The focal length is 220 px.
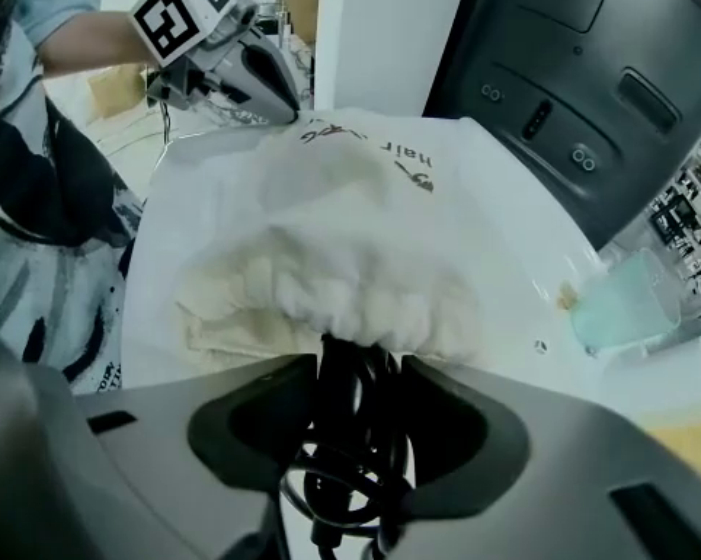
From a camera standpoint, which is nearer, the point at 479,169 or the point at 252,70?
the point at 252,70

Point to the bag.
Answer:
[338,245]

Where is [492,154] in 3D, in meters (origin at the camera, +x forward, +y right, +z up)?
(0.253, 0.209, 0.180)

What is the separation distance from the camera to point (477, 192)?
0.24m

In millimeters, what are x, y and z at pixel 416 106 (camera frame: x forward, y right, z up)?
(426, 160, 423)

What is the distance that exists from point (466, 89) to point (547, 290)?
18.57 inches

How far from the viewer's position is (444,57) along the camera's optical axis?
1.136ft

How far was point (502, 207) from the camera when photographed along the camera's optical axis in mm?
226

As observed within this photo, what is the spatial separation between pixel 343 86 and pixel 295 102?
0.808 feet

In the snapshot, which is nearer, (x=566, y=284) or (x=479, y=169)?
(x=566, y=284)

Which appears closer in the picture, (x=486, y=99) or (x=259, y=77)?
(x=259, y=77)

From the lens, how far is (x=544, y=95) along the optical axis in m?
0.23

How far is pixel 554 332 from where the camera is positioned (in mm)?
179

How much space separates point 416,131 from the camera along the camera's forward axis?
26.2 cm

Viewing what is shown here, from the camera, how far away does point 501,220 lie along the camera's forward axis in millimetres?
221

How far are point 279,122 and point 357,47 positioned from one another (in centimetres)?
27.7

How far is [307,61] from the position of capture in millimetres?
467

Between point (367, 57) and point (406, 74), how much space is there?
0.340 ft
